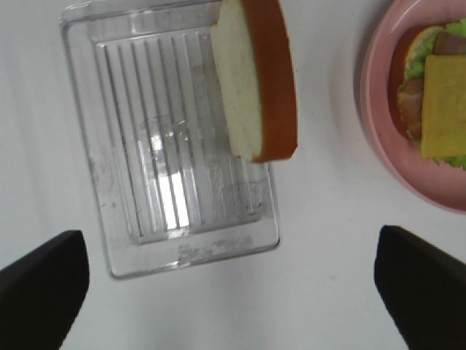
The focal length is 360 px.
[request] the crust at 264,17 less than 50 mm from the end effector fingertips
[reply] Nope
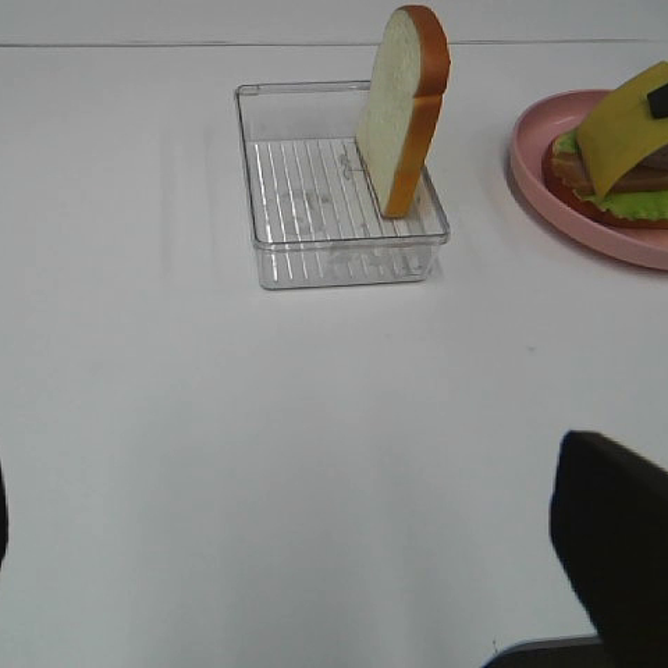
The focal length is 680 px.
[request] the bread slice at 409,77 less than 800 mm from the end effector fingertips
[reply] Yep
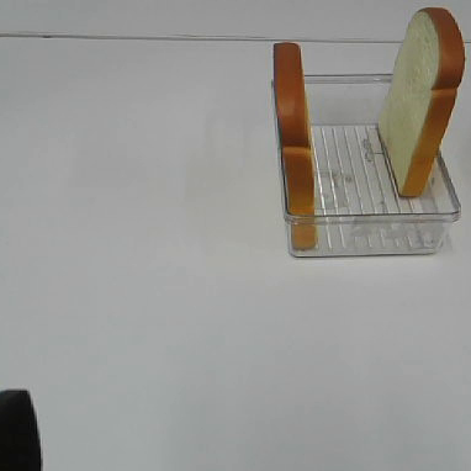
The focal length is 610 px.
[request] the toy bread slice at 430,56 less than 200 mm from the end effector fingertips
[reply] Nope
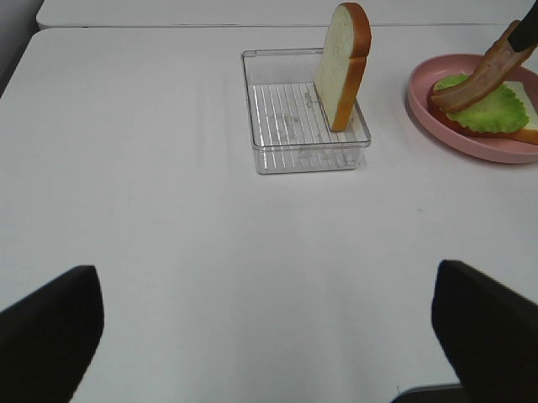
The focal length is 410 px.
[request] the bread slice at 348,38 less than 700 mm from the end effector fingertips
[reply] Yep
